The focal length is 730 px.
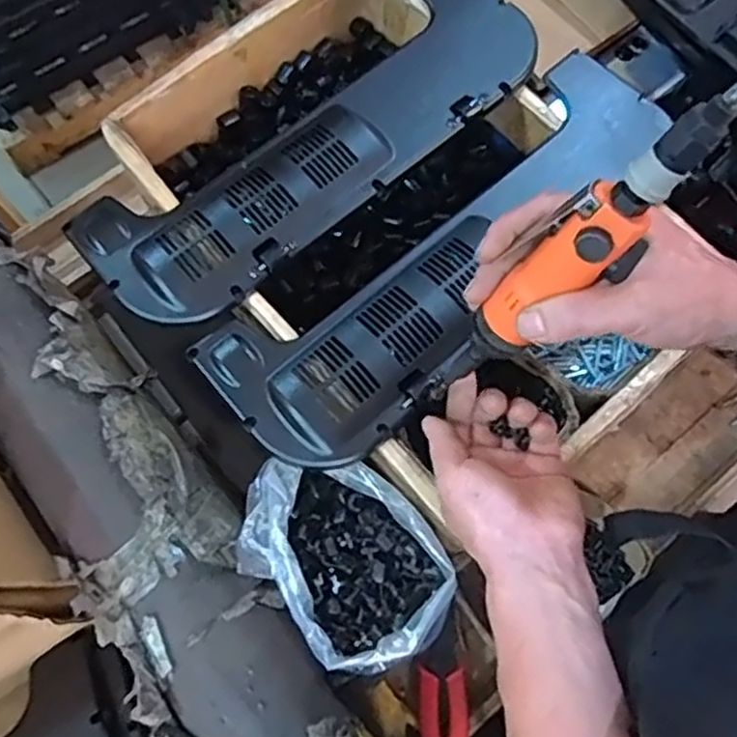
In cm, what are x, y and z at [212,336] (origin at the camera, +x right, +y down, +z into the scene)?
(-13.3, -2.8, 61.7)

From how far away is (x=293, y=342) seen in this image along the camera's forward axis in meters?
0.61

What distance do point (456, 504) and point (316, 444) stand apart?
133 millimetres

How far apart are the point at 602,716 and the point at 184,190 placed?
2.046ft

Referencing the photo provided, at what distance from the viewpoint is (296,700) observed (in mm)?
547

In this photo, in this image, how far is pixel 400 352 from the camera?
59.8 cm

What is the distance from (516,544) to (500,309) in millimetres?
150

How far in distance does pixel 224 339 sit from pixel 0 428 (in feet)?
0.64

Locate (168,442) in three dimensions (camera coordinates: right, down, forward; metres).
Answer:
(-0.168, 0.062, 0.613)

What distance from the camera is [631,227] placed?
38.5 cm

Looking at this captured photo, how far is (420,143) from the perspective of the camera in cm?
66.7

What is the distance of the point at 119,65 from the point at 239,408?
136.1 centimetres

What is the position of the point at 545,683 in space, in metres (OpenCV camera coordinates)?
(0.100, 0.178, 0.427)

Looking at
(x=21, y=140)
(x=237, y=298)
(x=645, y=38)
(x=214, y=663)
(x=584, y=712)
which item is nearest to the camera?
(x=584, y=712)

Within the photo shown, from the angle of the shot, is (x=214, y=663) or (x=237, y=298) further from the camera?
(x=237, y=298)

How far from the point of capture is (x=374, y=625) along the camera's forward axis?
592mm

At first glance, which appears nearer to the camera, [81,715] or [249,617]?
[249,617]

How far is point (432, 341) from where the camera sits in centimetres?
60.1

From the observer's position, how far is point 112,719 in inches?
24.15

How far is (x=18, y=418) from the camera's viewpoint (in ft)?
1.94

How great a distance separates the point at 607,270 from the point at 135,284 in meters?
0.39

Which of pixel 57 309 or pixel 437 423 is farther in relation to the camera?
pixel 57 309

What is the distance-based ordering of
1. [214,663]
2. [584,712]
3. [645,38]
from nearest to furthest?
[584,712] < [214,663] < [645,38]
